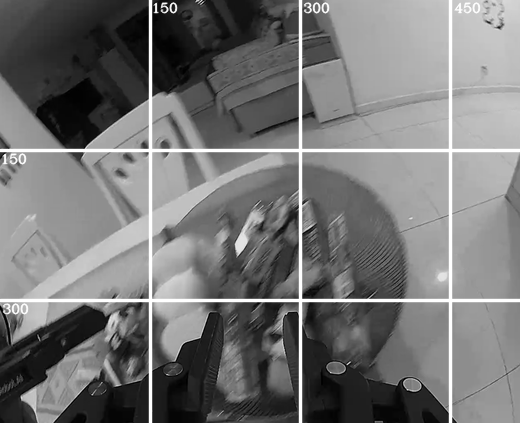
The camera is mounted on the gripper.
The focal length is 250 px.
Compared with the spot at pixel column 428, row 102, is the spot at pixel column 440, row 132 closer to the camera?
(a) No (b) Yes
(b)
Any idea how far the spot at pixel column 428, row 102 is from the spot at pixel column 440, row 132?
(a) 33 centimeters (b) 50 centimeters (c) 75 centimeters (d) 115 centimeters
(b)
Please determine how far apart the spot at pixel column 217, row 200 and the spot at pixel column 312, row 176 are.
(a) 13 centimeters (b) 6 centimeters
(a)
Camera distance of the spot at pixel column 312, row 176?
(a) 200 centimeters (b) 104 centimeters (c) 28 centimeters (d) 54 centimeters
(c)
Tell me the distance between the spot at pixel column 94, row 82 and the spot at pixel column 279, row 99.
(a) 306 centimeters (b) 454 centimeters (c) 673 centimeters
(a)
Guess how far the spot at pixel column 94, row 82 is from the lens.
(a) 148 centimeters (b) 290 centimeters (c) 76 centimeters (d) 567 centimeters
(b)
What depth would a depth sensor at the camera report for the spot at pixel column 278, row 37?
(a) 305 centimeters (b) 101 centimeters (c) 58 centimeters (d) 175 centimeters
(d)
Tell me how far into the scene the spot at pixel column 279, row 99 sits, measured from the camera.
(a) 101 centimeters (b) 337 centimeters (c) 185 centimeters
(c)
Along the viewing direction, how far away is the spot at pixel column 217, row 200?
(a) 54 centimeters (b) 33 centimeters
(b)
